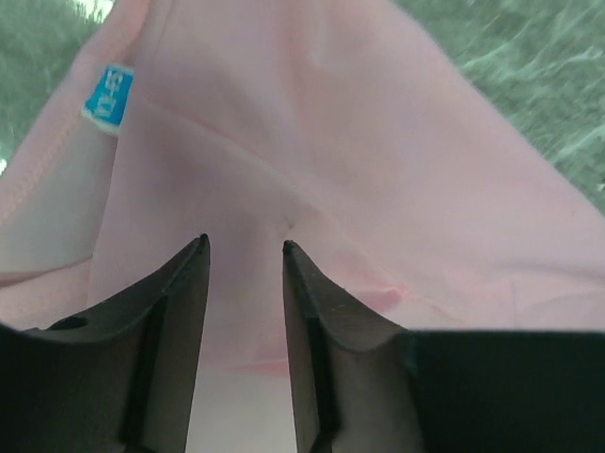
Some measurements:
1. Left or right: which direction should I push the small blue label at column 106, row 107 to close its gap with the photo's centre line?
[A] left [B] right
B
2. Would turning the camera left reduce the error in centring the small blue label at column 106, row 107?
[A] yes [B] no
A
